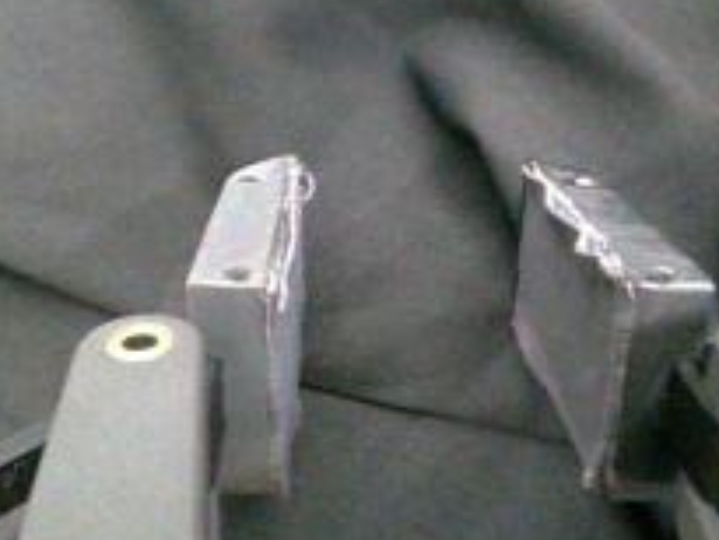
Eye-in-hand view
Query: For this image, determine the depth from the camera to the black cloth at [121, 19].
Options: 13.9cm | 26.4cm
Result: 13.9cm
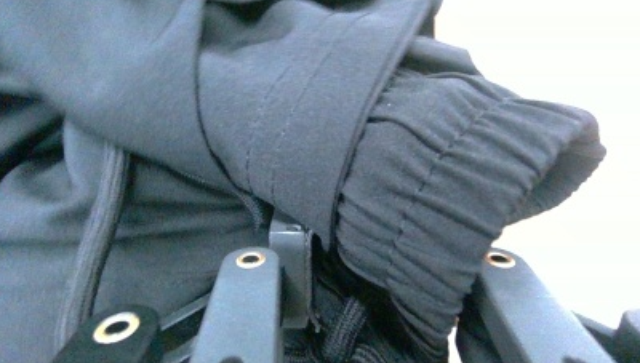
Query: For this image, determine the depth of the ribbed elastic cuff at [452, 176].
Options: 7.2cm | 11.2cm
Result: 7.2cm
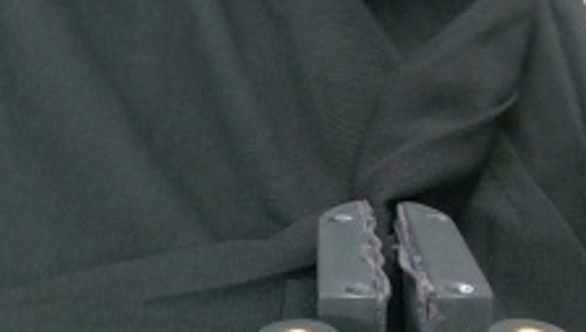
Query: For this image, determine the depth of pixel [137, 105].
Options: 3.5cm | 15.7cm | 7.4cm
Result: 15.7cm
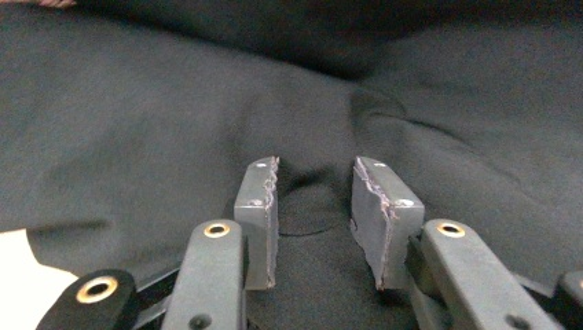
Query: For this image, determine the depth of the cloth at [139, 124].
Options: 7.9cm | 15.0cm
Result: 15.0cm
